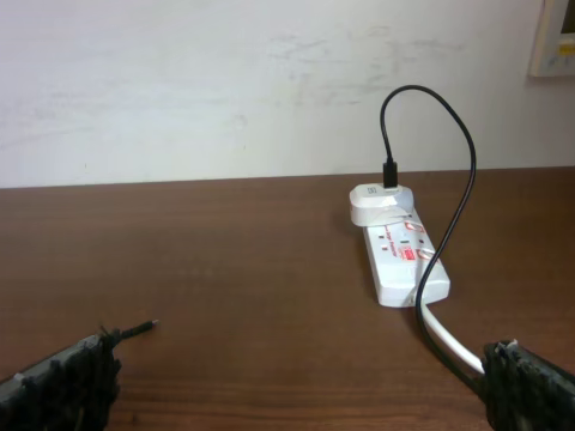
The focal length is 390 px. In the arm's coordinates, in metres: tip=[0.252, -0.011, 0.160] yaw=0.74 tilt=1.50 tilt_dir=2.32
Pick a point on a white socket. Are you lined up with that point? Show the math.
White socket: pixel (404, 256)
Going straight down, the gripper lands: below the picture
Gap right in the picture ~ 0.088 m
Gap up in the picture ~ 0.245 m
Picture right, in the arm's axes = (cos(yaw), sin(yaw)) = (cos(0.74), sin(0.74)) = (0.738, 0.674)
Picture up, in the arm's axes = (-sin(yaw), cos(yaw)) = (-0.674, 0.738)
Move = gap right * picture right + gap up * picture up = 0.088 * (0.738, 0.674) + 0.245 * (-0.674, 0.738) = (-0.100, 0.240) m
New position = tip + move = (0.252, -0.011) + (-0.100, 0.240) = (0.152, 0.229) m
Distance to move = sqrt((-0.100)**2 + 0.240**2) = 0.260 m
Lined up (within 0.02 m)? 0.260 >= 0.02, so no
